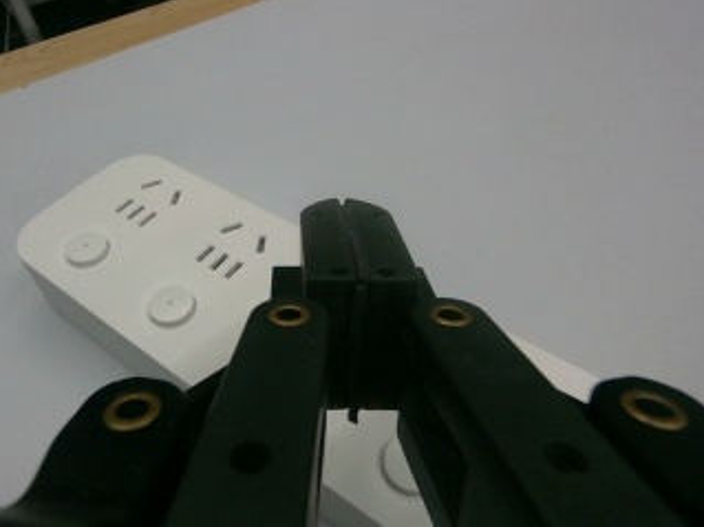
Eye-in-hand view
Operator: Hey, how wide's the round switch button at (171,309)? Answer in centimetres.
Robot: 1.3
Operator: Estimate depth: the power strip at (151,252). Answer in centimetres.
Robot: 16.5
